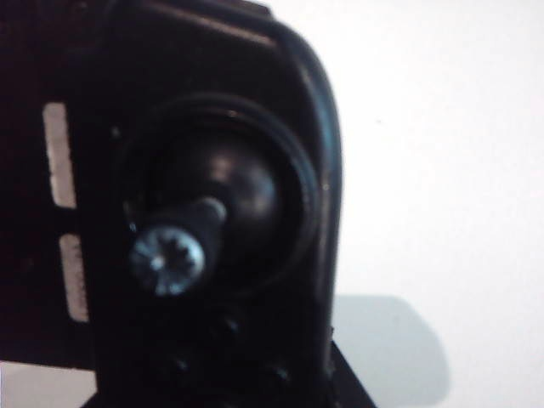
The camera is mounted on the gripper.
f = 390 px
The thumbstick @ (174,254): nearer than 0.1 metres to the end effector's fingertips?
yes
